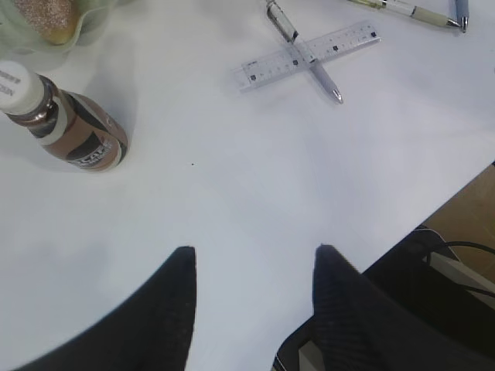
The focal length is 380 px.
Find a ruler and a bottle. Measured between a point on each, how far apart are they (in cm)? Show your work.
Ruler: at (268, 69), depth ≈ 41.7 cm
Bottle: at (71, 127), depth ≈ 29.0 cm
Offset in the image plane ≈ 17.5 cm
Depth offset = 41.7 - 29.0 = 12.7 cm
Total distance = √(offset in the image plane² + depth offset²) = √(17.5² + 12.7²) = 21.6 cm
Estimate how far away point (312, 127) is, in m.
0.41
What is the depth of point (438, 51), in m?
0.43
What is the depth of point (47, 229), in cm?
38.0
